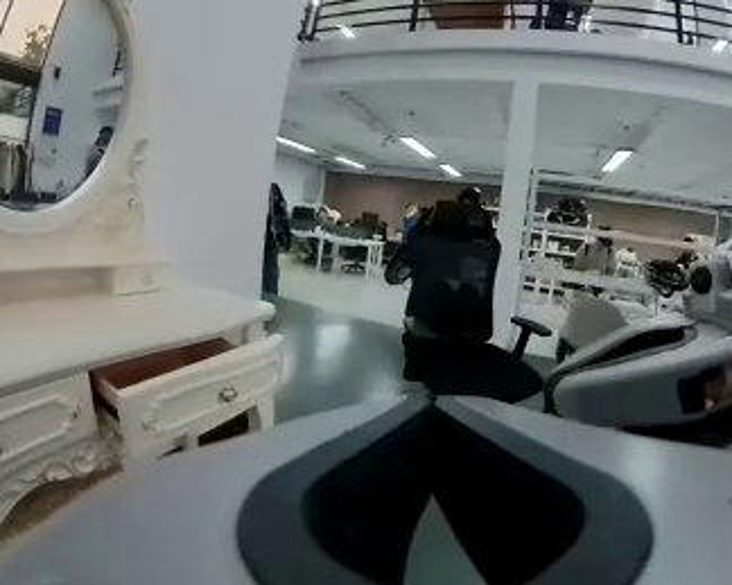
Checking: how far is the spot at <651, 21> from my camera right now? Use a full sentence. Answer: The spot at <651, 21> appears at a camera distance of 192.2 cm.
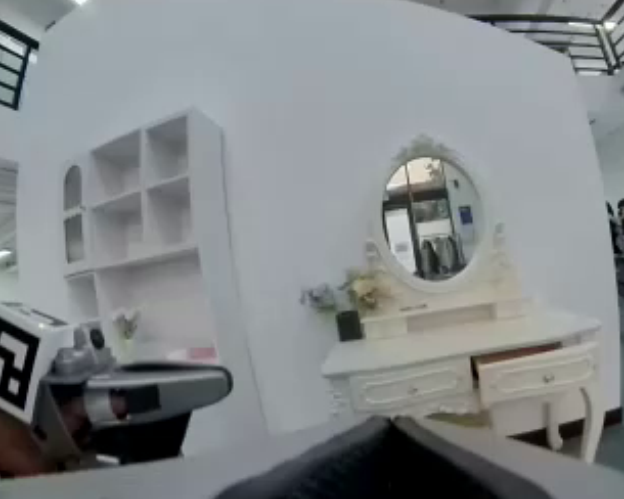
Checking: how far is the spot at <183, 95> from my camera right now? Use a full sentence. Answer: The spot at <183, 95> appears at a camera distance of 180.0 cm.
